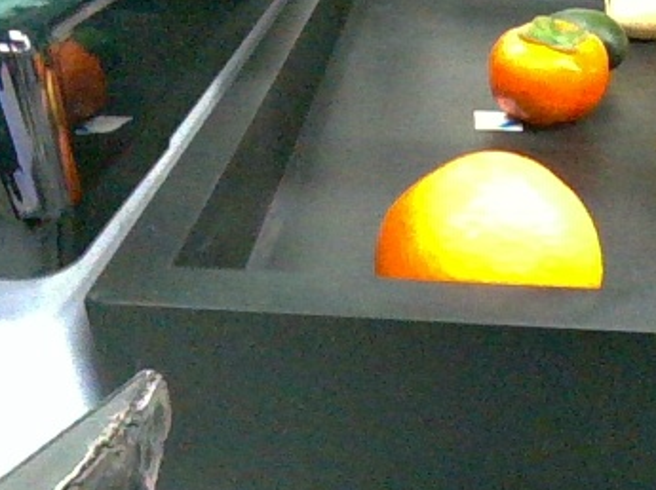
- How far back from the lens is the surface at [402, 365]?
(1) 0.114m
(2) 0.234m
(3) 0.163m
- (2) 0.234m
- camera to the surface at [113, 489] distance pls
(1) 0.123m
(2) 0.061m
(3) 0.087m
- (3) 0.087m
- i need the depth for the surface at [50, 52]
(1) 0.212m
(2) 0.849m
(3) 0.424m
(4) 1.700m
- (1) 0.212m
- Which sits closer to the camera, the surface at [594, 86] or the surface at [84, 433], in this frame?
(1) the surface at [84, 433]
(2) the surface at [594, 86]
- (1) the surface at [84, 433]
- Calculate the distance from the surface at [50, 52] to the surface at [402, 365].
(1) 0.077m
(2) 0.134m
- (2) 0.134m
- What's the distance from my viewpoint to the surface at [358, 56]?
(1) 0.295m
(2) 0.452m
(3) 0.692m
(4) 0.193m
- (3) 0.692m
